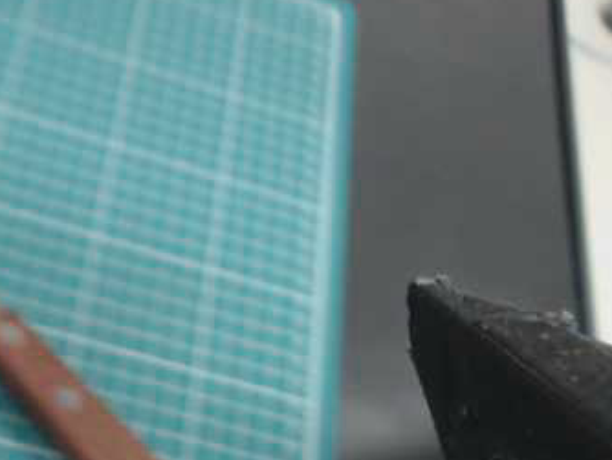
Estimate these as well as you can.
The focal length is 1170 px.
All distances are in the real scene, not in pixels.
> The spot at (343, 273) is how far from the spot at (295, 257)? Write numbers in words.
Two centimetres
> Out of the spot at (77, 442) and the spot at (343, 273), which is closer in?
The spot at (77, 442)
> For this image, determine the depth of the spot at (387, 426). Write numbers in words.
Forty-nine centimetres
